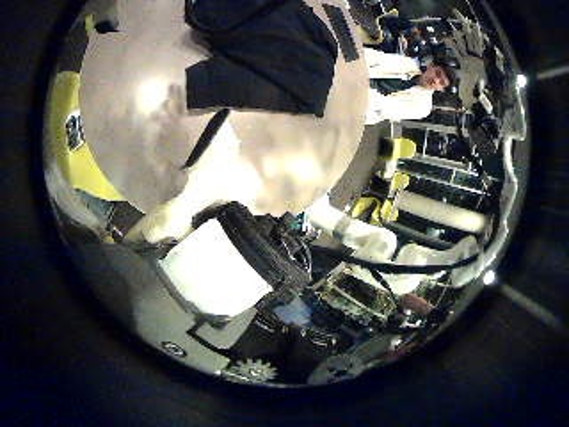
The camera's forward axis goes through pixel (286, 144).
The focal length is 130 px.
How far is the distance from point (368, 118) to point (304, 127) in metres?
0.763

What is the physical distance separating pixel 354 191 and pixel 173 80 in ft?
8.823

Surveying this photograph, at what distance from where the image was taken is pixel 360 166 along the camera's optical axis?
7.142 feet

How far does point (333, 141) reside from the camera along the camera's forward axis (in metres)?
0.398

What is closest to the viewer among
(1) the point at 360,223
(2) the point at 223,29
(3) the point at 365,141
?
(2) the point at 223,29

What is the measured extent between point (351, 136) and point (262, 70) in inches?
15.07

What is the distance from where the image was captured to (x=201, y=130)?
196 millimetres

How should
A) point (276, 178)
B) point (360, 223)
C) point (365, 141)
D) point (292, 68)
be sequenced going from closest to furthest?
point (292, 68), point (276, 178), point (360, 223), point (365, 141)

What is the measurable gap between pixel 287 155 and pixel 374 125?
2.680 metres

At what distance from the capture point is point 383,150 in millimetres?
2596

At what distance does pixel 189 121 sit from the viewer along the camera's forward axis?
0.182 metres

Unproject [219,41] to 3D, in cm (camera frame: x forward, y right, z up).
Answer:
(16.5, -10.6, 16.2)

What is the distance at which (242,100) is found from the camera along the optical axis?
20.7 centimetres

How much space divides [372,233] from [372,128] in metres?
2.489

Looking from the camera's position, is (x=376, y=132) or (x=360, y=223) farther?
(x=376, y=132)

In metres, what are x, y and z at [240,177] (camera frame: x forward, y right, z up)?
(0.247, -0.087, -0.063)

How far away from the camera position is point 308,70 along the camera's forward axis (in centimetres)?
26.4

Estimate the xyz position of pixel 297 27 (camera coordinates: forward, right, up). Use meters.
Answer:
(0.214, 0.023, 0.233)

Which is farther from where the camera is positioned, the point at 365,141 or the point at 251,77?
the point at 365,141

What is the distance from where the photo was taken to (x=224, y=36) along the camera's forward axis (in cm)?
16.4

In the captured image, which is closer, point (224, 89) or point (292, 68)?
point (224, 89)

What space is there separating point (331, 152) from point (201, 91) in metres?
0.365

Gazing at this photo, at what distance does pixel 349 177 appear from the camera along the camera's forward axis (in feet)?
6.573
